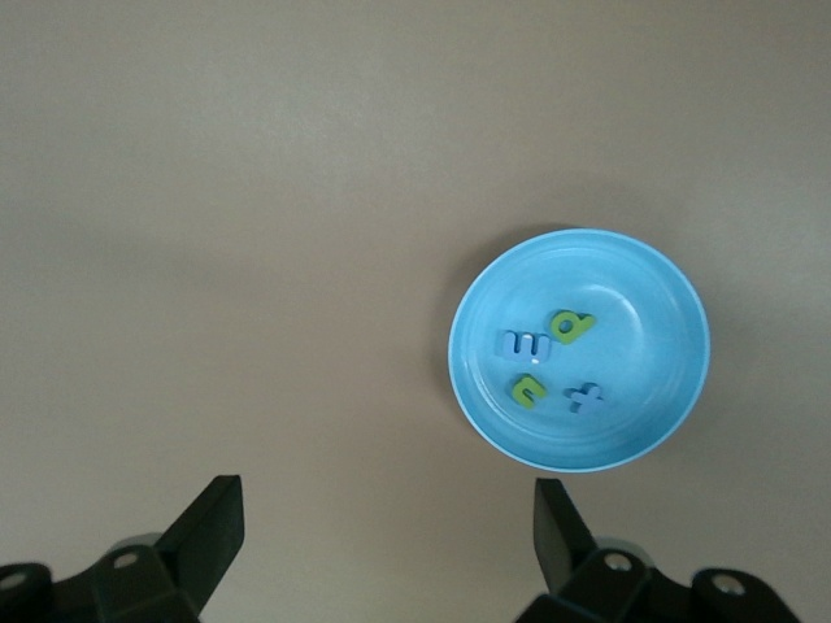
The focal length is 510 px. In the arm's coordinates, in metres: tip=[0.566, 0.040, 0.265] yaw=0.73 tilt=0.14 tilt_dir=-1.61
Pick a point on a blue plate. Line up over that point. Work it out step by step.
Blue plate: pixel (581, 334)
Spot straight below the gripper: (437, 331)
Gap right in the picture ≈ 0.118 m
Gap up in the picture ≈ -0.001 m
Picture right, in the arm's axes = (cos(yaw), sin(yaw)) = (cos(0.73), sin(0.73)) = (0.745, 0.667)
Picture up, in the arm's axes = (-sin(yaw), cos(yaw)) = (-0.667, 0.745)
Move = gap right * picture right + gap up * picture up = 0.118 * (0.745, 0.667) + (-0.001) * (-0.667, 0.745) = (0.089, 0.078) m
New position = tip + move = (0.566, 0.040) + (0.089, 0.078) = (0.655, 0.118) m
Length of the move = sqrt(0.089^2 + 0.078^2) = 0.118 m
Lined up already (within 0.02 m)? 0.118 >= 0.02, so no
